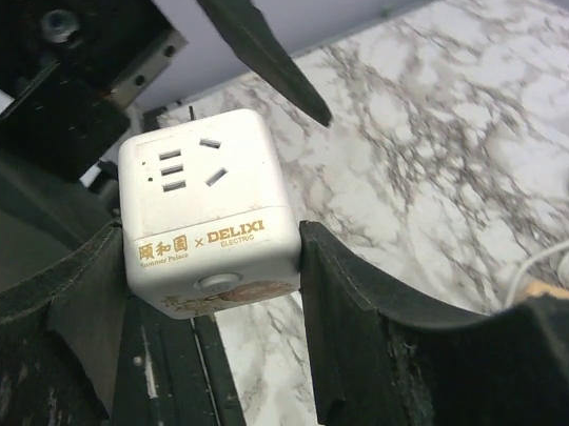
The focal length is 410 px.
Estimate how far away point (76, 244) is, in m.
0.154
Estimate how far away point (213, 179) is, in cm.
13.8
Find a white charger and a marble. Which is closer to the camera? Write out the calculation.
White charger: pixel (210, 226), depth: about 13.0 cm
Marble: pixel (439, 168), depth: about 57.0 cm
Comparison: 13.0 < 57.0
Closer to the camera: white charger
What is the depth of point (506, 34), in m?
0.683
